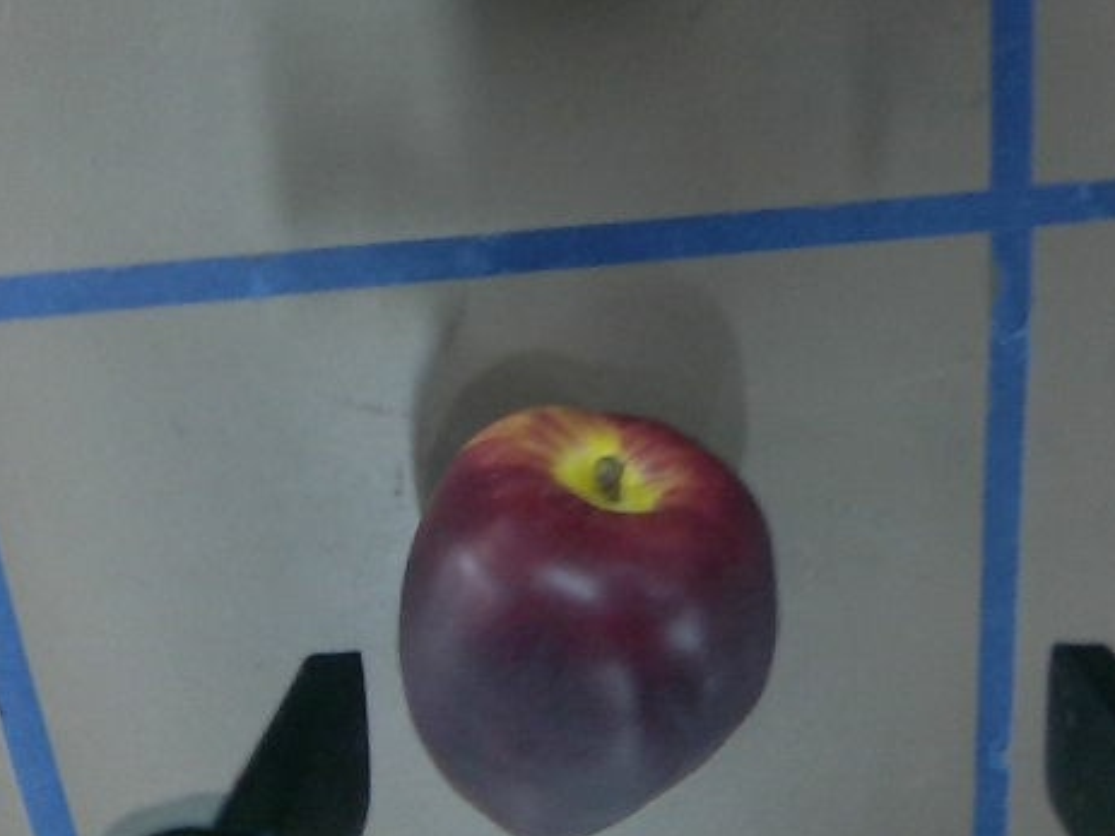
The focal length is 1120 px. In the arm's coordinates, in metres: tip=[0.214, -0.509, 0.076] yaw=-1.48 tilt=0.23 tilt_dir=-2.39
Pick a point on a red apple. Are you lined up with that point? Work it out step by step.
Red apple: pixel (588, 627)
Spot straight below the gripper: (650, 525)
Offset right in the image ≈ -0.013 m
Offset up in the image ≈ -0.012 m
Image right, in the arm's axes = (cos(yaw), sin(yaw)) = (cos(-1.48), sin(-1.48)) = (0.091, -0.996)
Image up, in the arm's axes = (-sin(yaw), cos(yaw)) = (0.996, 0.091)
Move = offset right * image right + offset up * image up = -0.013 * (0.091, -0.996) + (-0.012) * (0.996, 0.091) = (-0.013, 0.012) m
Goal = tip + move = (0.214, -0.509) + (-0.013, 0.012) = (0.201, -0.497) m
Length of the move = sqrt((-0.013)^2 + 0.012^2) = 0.018 m
Lined up (within 0.02 m)? 0.018 < 0.02, so yes
